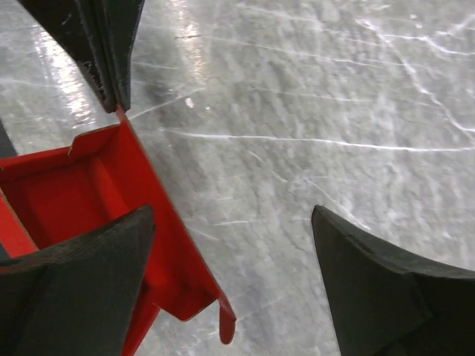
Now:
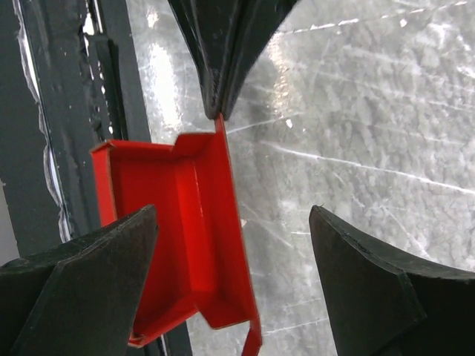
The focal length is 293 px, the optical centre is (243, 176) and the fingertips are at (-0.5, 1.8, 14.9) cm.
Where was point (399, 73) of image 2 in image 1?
[301, 31]
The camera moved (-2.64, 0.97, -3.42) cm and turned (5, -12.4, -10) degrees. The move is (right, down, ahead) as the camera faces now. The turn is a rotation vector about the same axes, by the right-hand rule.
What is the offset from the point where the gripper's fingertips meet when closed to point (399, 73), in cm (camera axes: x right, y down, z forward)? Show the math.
In image 1: (301, 31)
Lens distortion: small
With the camera's turn undone = (301, 31) rotated by (-5, 12.4, 10) degrees = (391, 70)
Shift in x = 391 − 399 = -8 px, too small to triangulate
Depth ≈ 27.6 cm
Right of the camera ≈ 14.9 cm
Down from the camera ≈ -9.8 cm
Offset = (right, down, depth) − fingertips = (14.9, -9.8, 27.6) − (-0.5, 1.8, 14.9) = (15.4, -11.6, 12.7) cm
Would the fingertips close on that exact spot? no
